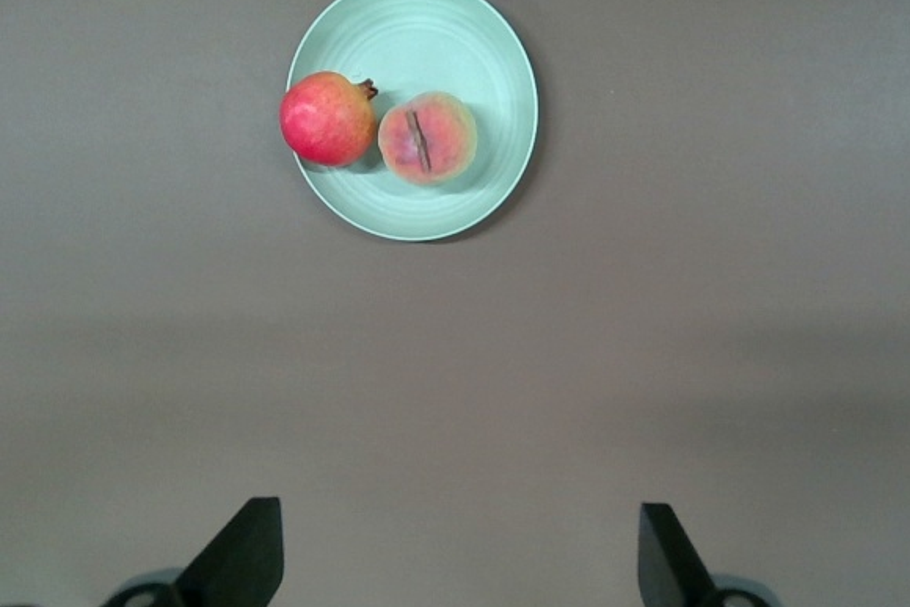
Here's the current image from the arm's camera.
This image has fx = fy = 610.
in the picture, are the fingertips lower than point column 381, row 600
Nope.
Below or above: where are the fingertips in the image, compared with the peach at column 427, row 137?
Below.
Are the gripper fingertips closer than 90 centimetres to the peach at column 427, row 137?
Yep.
